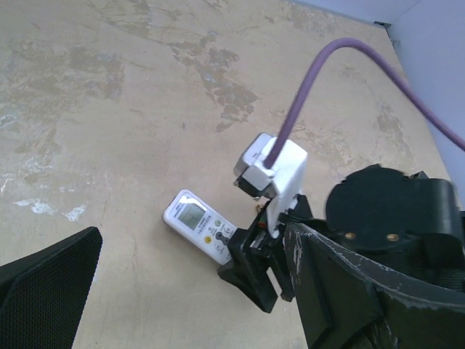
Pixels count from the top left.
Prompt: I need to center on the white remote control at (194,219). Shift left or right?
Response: Left

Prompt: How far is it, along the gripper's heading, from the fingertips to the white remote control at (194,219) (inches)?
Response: About 4.9 in

